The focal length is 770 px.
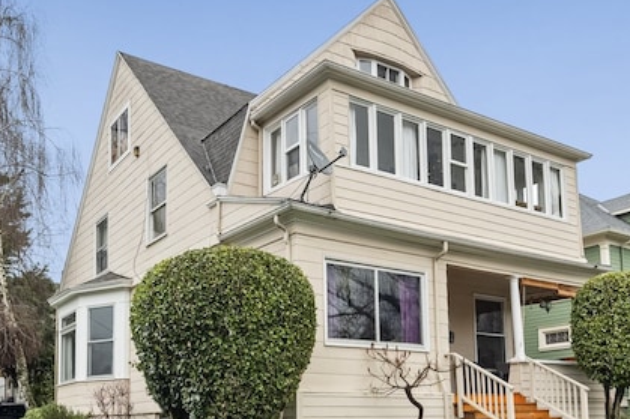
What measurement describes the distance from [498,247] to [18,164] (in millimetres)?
12390

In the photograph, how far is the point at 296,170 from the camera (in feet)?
43.6

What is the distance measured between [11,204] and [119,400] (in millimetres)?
7865

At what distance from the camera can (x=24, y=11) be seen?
2055 centimetres

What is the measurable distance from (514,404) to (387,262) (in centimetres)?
343

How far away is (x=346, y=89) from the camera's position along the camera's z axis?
41.6 ft

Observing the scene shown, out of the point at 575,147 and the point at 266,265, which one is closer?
the point at 266,265

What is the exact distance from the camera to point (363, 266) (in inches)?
479

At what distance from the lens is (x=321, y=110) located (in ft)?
41.4

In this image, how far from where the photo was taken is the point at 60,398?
57.0 ft

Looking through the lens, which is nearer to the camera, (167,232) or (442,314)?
(442,314)

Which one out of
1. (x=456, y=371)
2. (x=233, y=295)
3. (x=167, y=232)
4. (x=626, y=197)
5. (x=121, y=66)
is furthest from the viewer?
(x=626, y=197)

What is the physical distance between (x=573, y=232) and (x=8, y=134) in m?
14.0

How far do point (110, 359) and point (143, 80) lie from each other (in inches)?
248

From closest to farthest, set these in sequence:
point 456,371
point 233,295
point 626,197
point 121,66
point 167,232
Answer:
1. point 233,295
2. point 456,371
3. point 167,232
4. point 121,66
5. point 626,197

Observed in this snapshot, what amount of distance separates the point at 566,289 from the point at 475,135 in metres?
3.69

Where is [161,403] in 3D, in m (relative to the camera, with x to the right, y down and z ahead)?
(-2.15, 2.72, 10.83)

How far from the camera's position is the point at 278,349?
10092 mm

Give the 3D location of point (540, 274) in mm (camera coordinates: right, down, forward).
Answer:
(4473, 1279, 15129)

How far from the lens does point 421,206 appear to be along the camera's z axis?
13339mm

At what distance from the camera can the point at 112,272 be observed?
17742mm

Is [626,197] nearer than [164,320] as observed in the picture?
No

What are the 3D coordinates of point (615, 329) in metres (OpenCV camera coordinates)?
(5.49, 2.19, 13.83)
